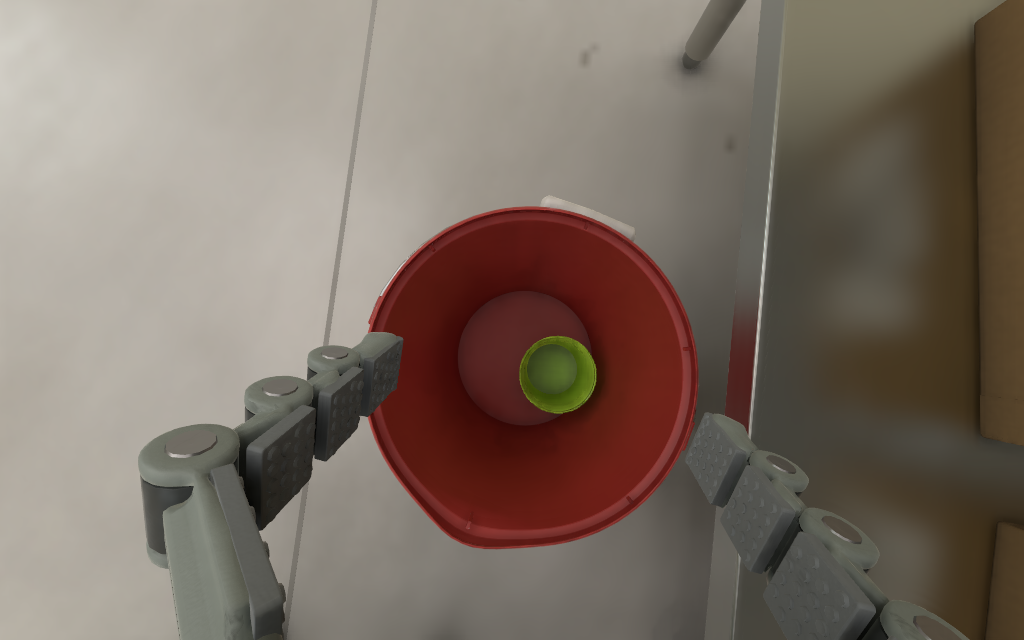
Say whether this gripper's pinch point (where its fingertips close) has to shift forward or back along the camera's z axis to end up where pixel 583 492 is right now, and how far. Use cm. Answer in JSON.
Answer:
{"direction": "forward", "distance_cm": 20.5}

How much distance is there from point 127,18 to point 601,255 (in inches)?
34.27

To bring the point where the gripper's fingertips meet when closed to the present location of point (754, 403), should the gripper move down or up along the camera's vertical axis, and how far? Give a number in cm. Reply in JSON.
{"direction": "down", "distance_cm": 4.0}

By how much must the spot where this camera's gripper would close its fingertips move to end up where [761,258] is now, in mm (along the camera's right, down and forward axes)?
(203, -84, 180)

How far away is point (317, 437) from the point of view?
103 millimetres

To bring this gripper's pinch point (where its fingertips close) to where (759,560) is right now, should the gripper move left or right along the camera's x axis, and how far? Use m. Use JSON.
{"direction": "right", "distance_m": 0.053}

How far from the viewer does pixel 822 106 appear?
1.080 ft

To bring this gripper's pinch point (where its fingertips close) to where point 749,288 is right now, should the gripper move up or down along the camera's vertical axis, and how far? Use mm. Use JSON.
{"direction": "up", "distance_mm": 59}

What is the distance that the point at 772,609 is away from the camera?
9.1 cm

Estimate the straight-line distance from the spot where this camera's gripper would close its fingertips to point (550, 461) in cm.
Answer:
31.8

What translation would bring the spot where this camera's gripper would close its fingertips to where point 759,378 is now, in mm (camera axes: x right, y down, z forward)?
(197, 19, 172)

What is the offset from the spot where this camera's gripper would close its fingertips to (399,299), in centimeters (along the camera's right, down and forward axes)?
(-11.2, -4.9, 18.6)

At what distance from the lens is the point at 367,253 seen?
0.58 metres

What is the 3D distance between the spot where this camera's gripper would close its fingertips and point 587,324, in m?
0.41

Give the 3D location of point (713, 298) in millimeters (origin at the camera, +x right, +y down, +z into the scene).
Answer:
(306, -33, 571)

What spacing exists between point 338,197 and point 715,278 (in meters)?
0.60

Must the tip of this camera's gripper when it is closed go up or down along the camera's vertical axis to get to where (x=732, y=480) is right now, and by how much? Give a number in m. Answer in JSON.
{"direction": "down", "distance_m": 0.021}

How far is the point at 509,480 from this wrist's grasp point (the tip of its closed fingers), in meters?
0.28

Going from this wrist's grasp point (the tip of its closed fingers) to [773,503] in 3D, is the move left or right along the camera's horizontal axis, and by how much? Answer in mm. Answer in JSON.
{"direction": "right", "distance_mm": 55}

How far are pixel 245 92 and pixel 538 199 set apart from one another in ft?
1.64
